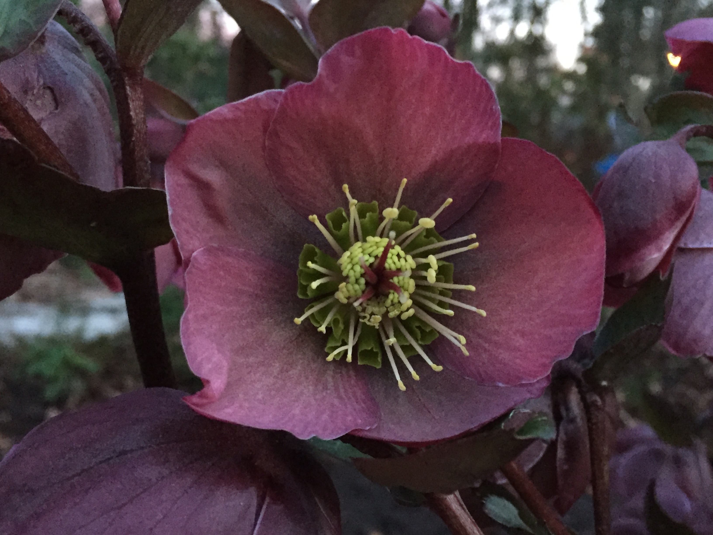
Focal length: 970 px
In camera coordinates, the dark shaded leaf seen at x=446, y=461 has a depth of 145 millimetres.
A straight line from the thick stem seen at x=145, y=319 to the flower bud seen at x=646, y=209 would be 91 millimetres long.
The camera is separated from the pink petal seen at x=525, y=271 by 163 millimetres.
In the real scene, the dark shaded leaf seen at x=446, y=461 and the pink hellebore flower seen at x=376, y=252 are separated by 43 millimetres, point to point.
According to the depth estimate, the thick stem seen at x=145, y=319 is 177 millimetres from the camera.
